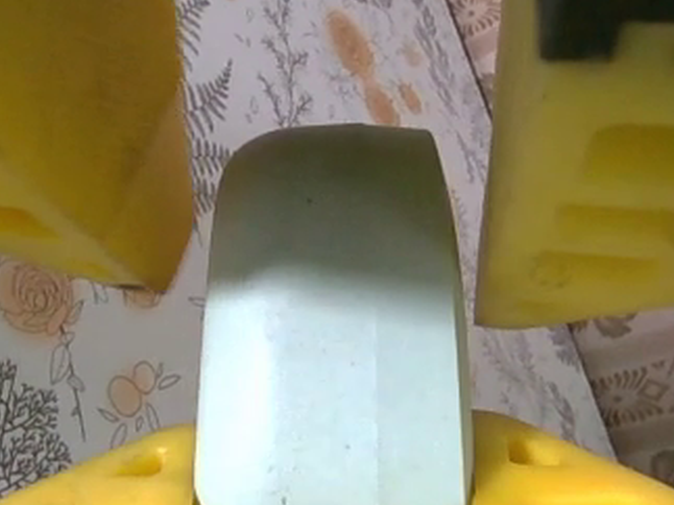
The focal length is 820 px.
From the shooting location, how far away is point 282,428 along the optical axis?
0.07m

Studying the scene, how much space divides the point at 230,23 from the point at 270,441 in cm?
31.5

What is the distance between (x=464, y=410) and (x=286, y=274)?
20 millimetres

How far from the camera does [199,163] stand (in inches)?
12.40

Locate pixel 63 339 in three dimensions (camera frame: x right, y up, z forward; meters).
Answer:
(-0.081, -0.025, 0.242)

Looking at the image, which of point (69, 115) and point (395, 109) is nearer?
point (69, 115)

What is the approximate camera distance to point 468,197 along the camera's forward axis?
0.49 meters

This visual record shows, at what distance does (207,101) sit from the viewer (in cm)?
33.1

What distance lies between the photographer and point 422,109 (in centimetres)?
48.6

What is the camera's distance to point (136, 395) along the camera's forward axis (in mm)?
257

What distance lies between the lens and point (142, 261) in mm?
96

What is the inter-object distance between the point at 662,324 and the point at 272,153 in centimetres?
49.2

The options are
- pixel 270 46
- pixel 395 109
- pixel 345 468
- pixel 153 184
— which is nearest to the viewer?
pixel 345 468

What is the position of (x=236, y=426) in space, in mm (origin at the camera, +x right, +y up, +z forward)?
(-9, -15, 74)

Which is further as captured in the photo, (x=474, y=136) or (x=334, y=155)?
(x=474, y=136)

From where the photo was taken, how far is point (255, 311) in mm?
77

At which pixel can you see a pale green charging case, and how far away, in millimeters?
(330, 430), 72 millimeters
